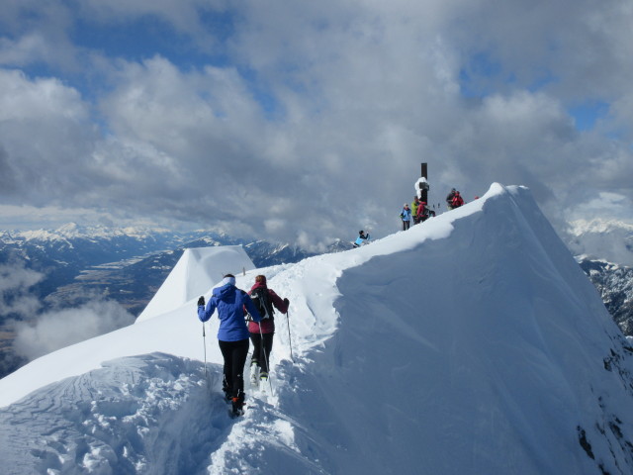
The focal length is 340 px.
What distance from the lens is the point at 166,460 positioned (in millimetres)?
5473

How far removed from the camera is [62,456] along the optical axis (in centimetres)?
446

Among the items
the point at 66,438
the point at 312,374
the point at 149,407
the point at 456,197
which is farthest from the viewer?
the point at 456,197

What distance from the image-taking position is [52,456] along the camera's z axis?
4406 mm

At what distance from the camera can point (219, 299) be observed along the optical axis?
714cm

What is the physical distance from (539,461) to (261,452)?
1048cm

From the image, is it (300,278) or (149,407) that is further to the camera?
(300,278)

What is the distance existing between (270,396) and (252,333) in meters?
1.43

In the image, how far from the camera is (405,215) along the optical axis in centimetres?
2708

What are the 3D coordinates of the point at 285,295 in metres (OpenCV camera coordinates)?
(-1.15, 2.13, 12.68)

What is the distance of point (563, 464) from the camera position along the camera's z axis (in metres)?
11.8

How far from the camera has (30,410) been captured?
5.20 m

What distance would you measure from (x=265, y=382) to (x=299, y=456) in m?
1.85

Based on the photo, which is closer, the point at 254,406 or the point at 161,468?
the point at 161,468

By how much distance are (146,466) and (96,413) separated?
122 cm

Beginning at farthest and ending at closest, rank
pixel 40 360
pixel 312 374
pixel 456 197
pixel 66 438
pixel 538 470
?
pixel 456 197 → pixel 40 360 → pixel 538 470 → pixel 312 374 → pixel 66 438

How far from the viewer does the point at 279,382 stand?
25.9 feet

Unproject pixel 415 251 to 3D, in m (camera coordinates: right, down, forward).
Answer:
(4.34, 0.63, 15.03)

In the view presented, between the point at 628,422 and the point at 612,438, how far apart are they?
9.39 feet

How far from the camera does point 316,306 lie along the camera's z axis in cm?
1102

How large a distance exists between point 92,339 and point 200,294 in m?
17.5

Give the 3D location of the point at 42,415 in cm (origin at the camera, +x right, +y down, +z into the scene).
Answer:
(-407, 263, 510)

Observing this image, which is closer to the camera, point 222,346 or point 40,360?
point 222,346
